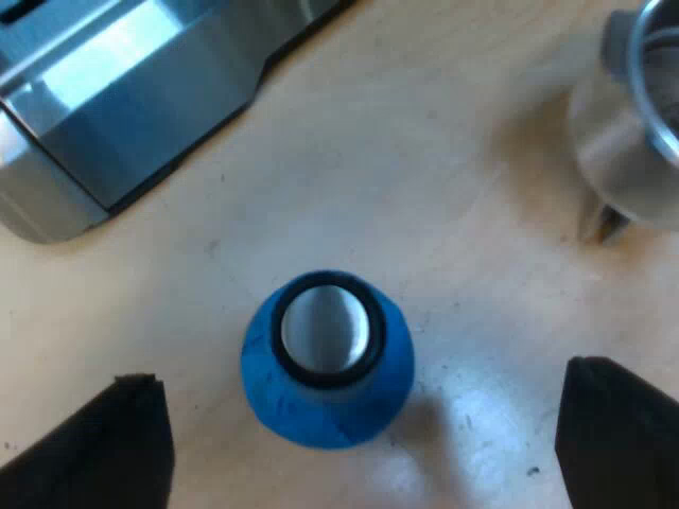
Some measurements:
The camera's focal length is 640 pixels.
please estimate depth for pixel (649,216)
Roughly 6.6 inches.
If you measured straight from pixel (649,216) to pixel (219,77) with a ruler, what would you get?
Roughly 4.9 inches.
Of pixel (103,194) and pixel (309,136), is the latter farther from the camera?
Yes.
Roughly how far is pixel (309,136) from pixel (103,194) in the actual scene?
Roughly 2.7 inches.
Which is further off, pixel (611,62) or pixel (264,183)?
Pixel (264,183).
